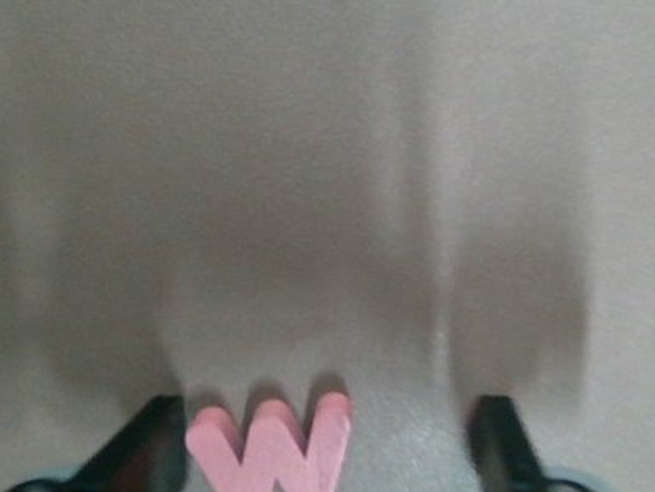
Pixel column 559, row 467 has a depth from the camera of 15.5 cm.
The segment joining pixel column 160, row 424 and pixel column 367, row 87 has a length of 8.5 cm.
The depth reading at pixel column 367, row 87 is 13.8 cm.
